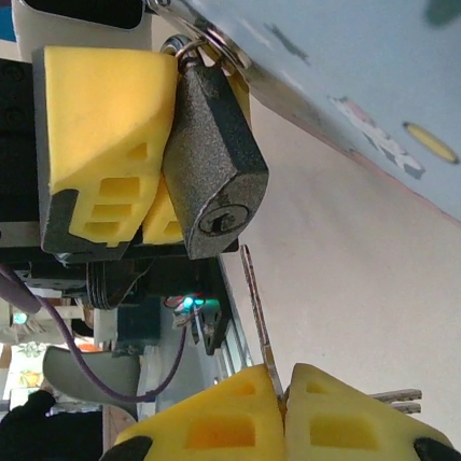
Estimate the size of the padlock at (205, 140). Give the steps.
Actual span ≈ 4.4 cm
Edges: (172, 38), (236, 237)
Apparent span = √((236 - 172)² + (237 - 38)²) = 209 px
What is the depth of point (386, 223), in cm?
18.6
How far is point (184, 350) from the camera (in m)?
0.572
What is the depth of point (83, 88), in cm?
9.1
